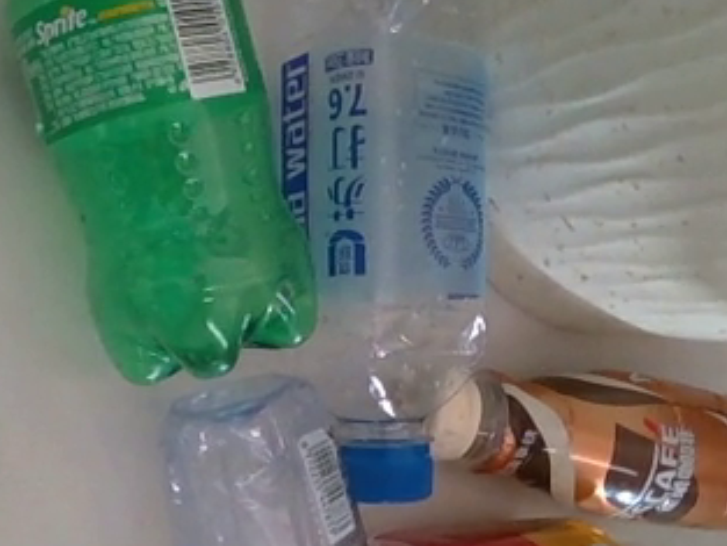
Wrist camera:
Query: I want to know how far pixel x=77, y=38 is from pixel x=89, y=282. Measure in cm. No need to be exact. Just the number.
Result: 6
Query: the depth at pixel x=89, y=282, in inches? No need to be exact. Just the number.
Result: 10
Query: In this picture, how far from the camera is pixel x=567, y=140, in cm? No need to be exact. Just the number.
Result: 29
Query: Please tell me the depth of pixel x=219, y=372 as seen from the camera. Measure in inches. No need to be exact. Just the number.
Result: 9
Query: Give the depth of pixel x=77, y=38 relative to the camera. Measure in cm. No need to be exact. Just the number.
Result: 22
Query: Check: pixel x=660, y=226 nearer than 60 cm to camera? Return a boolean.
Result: true
